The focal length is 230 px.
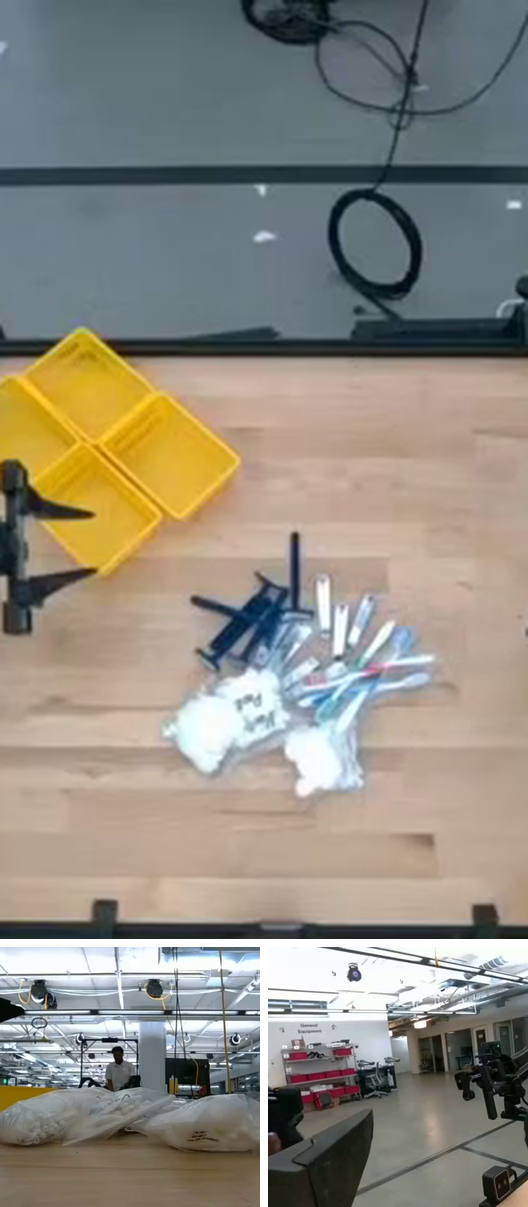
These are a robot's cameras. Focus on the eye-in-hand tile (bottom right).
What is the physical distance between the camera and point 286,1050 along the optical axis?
13.621 ft

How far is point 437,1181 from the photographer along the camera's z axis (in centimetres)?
184.0

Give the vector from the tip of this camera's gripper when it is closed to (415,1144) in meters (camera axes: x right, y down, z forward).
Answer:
(0.177, 0.716, 2.447)

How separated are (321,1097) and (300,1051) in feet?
2.923

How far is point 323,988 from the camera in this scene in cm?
476.9

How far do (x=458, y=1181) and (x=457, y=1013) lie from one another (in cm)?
410.2

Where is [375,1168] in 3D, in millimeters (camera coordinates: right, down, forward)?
(-206, 852, 2202)

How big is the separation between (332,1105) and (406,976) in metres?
2.901

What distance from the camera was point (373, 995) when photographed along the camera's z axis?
5.097 meters

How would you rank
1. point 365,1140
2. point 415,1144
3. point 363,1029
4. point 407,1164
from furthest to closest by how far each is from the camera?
point 363,1029 > point 415,1144 > point 407,1164 > point 365,1140

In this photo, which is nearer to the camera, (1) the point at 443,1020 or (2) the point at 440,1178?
(2) the point at 440,1178

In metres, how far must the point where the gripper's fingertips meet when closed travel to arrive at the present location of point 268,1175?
0.076

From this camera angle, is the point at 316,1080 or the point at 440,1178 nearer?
the point at 440,1178

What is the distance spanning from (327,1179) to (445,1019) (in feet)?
18.204

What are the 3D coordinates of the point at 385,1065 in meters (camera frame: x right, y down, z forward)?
(-0.251, -0.251, 4.995)

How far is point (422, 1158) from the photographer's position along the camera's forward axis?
219.6 centimetres

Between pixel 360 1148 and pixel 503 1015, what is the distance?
5579 millimetres

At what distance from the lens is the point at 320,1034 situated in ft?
14.876

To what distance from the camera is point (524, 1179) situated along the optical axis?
1.391 ft

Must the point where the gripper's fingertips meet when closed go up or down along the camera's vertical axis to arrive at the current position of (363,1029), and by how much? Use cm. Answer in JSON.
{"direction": "up", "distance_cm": 100.5}

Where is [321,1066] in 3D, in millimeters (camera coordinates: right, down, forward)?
(-1381, -192, 4457)

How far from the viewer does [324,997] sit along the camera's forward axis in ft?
15.749

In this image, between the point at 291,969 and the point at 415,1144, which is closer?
the point at 415,1144

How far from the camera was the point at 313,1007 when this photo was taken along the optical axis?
475.9 centimetres

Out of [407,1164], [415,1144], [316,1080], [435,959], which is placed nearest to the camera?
[407,1164]

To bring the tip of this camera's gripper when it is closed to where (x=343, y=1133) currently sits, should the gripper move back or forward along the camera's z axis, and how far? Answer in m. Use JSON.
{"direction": "back", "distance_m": 0.026}

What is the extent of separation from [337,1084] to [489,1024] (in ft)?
11.596
